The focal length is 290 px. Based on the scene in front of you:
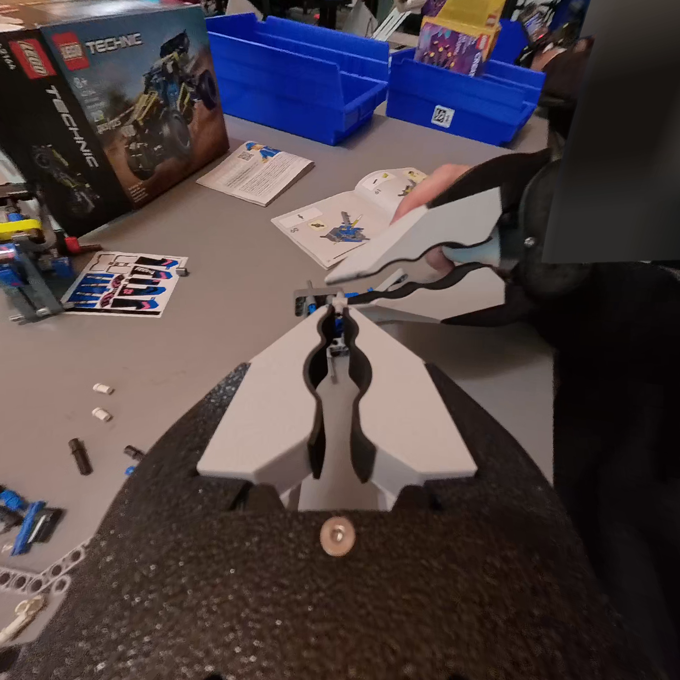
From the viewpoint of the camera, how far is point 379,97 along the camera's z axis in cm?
52.1

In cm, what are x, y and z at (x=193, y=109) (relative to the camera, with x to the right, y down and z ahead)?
(-17.6, -27.7, 34.3)

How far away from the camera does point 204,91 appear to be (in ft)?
1.15

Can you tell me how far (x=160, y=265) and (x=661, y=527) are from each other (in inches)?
15.81

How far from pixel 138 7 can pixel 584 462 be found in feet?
1.75

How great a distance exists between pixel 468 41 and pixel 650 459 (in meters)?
0.73

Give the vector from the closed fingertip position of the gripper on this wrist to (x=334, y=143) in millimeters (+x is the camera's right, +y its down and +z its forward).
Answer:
(-9, -307, 314)

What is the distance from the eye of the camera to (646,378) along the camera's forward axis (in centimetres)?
20.6

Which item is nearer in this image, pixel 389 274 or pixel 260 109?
pixel 389 274

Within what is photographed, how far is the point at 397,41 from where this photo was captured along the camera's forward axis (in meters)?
1.24

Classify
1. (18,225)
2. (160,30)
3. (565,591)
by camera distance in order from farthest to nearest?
(160,30), (18,225), (565,591)

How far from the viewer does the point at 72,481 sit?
0.17 metres

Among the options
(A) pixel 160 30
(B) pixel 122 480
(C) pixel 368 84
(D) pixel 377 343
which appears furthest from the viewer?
(C) pixel 368 84

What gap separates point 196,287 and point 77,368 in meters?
0.11

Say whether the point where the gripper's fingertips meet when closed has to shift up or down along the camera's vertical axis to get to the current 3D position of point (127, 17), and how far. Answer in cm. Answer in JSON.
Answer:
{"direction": "up", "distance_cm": 27.2}

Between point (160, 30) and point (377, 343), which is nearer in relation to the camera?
point (377, 343)

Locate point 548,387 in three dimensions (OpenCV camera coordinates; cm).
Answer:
(17.3, 3.9, 23.7)

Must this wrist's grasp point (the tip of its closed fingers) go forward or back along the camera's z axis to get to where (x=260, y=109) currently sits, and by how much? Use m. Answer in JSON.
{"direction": "forward", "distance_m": 0.323}

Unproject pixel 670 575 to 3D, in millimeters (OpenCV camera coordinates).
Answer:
(158, 113, 136)

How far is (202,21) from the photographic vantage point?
31.8cm

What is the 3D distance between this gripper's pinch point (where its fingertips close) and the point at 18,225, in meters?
0.24

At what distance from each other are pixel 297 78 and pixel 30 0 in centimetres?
27.8

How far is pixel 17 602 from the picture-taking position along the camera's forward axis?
0.14 m

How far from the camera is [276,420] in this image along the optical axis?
7.6 centimetres

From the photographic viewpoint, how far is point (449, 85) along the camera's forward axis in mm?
560

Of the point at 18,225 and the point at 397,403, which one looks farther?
the point at 18,225

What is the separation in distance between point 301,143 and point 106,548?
54.9 cm
